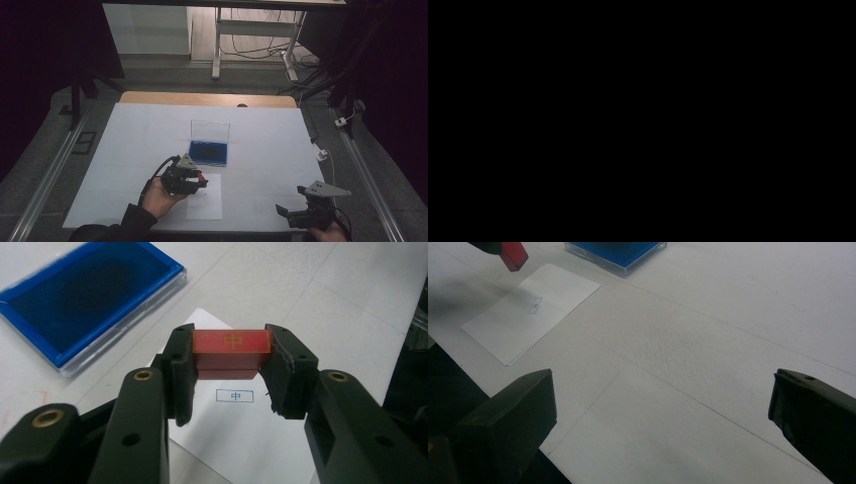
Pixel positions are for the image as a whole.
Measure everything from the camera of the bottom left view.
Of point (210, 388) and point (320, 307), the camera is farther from point (320, 307).
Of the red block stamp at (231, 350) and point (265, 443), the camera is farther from point (265, 443).
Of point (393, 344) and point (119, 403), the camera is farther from point (393, 344).
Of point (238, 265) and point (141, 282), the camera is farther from point (238, 265).
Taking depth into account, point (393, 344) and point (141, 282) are 24.3 cm apart.
